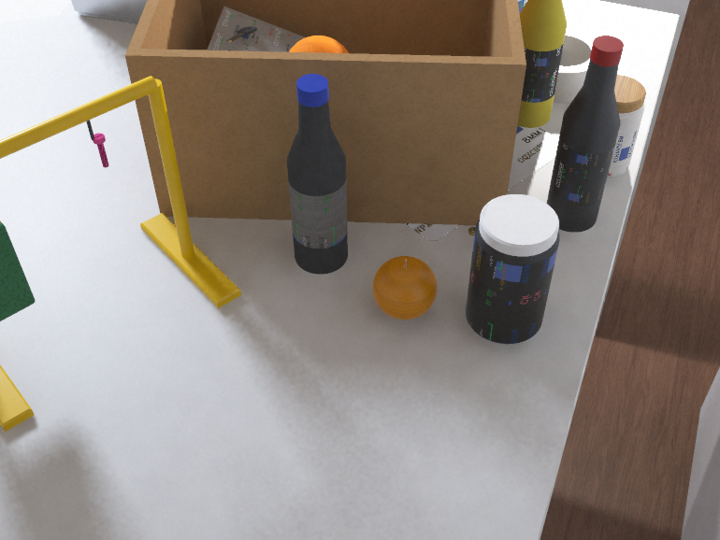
Which has the lower depth value, the spot at pixel (454, 19) or the bottle at (587, 141)? Use a full sentence.
The spot at pixel (454, 19) and the bottle at (587, 141) differ in depth, and the closer of them is the bottle at (587, 141).

does the spot at pixel (567, 72) exceed 0.54 m in distance from the camera
Yes

Tell me how far into the scene the spot at pixel (188, 202) sits, measured from the camera. A rough figure will do. Use a full sentence.
The depth at the spot at pixel (188, 202) is 1.05 m.

I need to know: is the spot at pixel (674, 289) nearer the camera than the spot at pixel (65, 374) is?
No

